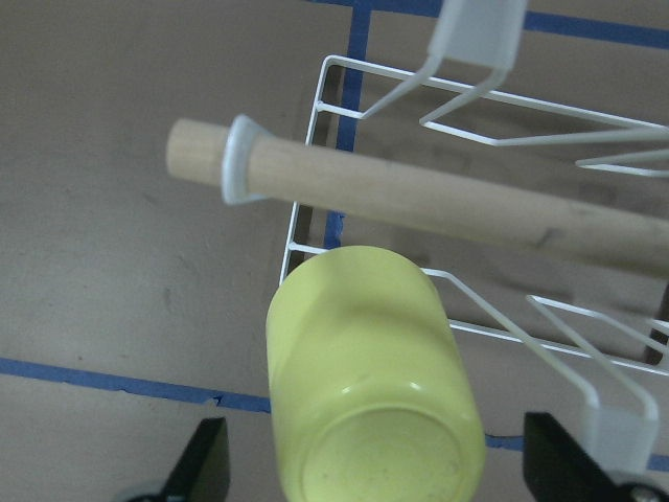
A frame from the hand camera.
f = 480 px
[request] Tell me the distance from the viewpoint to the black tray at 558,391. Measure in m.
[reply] not in this picture
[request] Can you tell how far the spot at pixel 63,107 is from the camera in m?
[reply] 0.277
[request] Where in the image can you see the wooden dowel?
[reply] 418,194
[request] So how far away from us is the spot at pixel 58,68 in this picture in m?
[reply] 0.275
